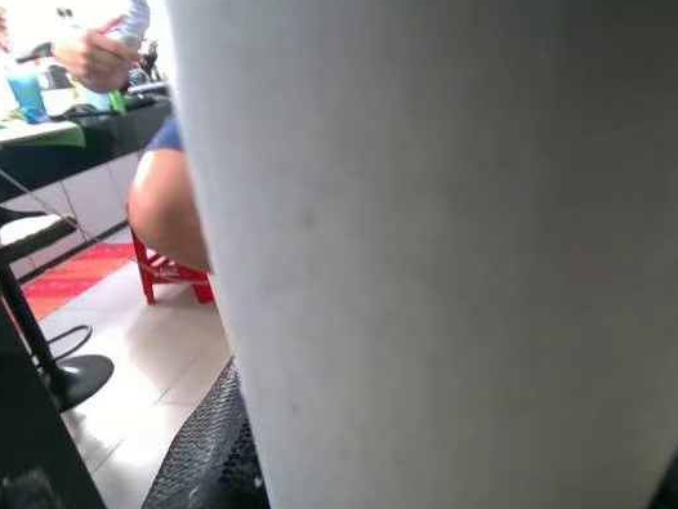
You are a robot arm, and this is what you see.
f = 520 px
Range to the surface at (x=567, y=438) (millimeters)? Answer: 53
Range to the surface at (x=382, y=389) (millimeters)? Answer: 54
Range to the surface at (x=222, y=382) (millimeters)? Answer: 80
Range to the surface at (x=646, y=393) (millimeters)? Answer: 53
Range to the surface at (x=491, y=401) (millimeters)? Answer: 52
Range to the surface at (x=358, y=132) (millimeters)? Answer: 46
